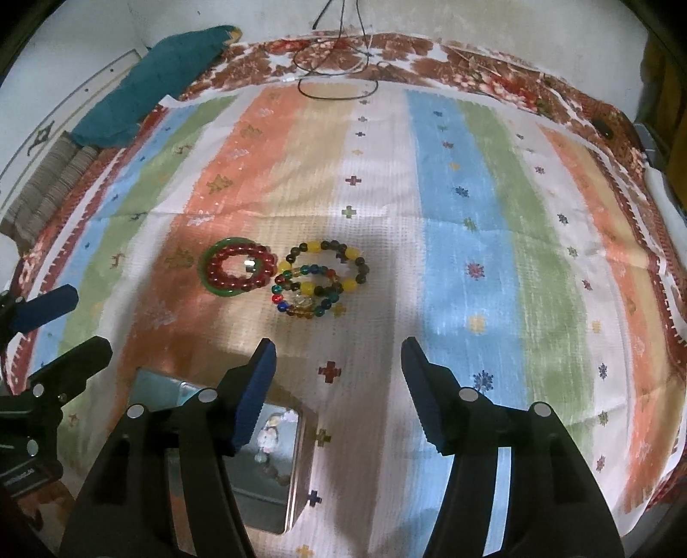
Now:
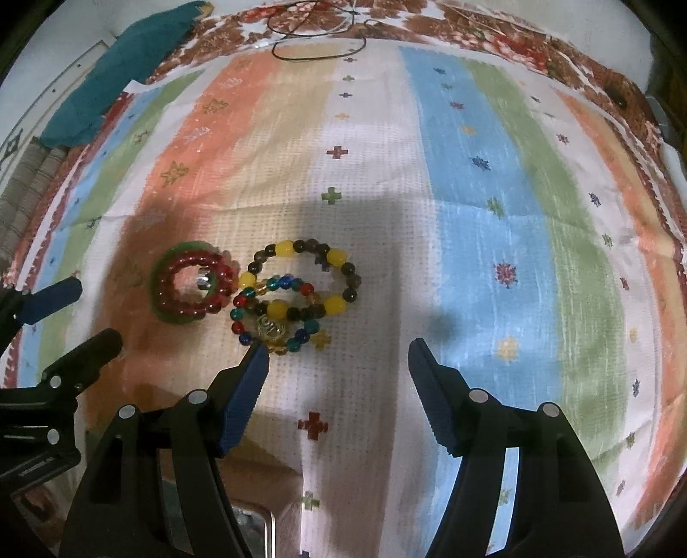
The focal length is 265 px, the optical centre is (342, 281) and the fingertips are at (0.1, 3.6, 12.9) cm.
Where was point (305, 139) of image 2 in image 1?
[329, 169]
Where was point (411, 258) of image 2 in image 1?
[404, 256]
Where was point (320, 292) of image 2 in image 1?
[339, 277]
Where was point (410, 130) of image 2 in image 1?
[408, 166]
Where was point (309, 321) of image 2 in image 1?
[332, 293]
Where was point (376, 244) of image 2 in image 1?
[380, 246]
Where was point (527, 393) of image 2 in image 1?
[494, 359]
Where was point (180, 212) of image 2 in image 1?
[226, 215]
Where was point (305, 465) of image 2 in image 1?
[321, 404]
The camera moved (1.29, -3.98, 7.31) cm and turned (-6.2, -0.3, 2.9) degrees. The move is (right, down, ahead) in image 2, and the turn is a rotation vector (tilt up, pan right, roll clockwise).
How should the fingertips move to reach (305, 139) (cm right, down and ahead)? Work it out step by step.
Match in image 1: (329, 169)
Lens distortion: too large to triangulate
Estimated depth ≈ 23.9 cm
Right of the camera ≈ -3.8 cm
Down from the camera ≈ -14.4 cm
From the fingertips = (right, down, depth) - fingertips = (-3.8, -14.4, 23.9) - (0.1, 3.6, 12.9) = (-3.9, -18.0, 11.0) cm
Between the fingers? no
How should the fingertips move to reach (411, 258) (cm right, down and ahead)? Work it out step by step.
Match in image 1: (404, 256)
Lens distortion: small
With the camera's turn undone = (404, 256) rotated by (6.2, 0.3, -2.9) degrees = (404, 223)
Disparity in y = 223 - 258 = -35 px
Pixels from centre = 223 - 281 = -58 px
Depth = (focal length · move down - pixels from centre · move ahead) / disparity = (265 · (-3.98) - (-58) · 7.31) / (-35) = (-1054.7 - (-423.98)) / (-35) = -630.72 / (-35) = 18.0 cm
Right of the camera = (x - centre x) · depth / focal length = (411 - 342) · 18.0 / 265 = 4.7 cm
Down from the camera = (y - centre y) · depth / focal length = (258 - 281) · 18.0 / 265 = -1.6 cm
From the fingertips = (right, down, depth) - fingertips = (4.7, -1.6, 18.0) - (0.1, 3.6, 12.9) = (4.6, -5.2, 5.1) cm
Between the fingers? no
